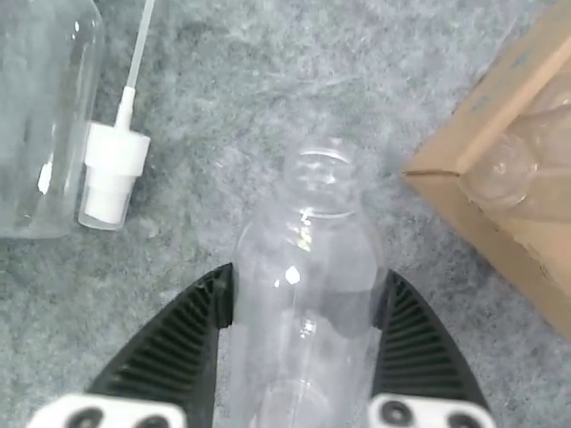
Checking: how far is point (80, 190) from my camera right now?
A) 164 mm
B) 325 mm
A) 164 mm
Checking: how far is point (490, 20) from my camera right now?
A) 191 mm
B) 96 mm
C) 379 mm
A) 191 mm
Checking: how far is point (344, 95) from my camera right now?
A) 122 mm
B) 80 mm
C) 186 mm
C) 186 mm
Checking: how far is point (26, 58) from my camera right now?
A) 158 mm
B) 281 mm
A) 158 mm
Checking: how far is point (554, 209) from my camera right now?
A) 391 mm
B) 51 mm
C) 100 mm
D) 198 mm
D) 198 mm
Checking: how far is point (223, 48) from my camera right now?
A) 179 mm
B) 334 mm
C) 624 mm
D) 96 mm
A) 179 mm
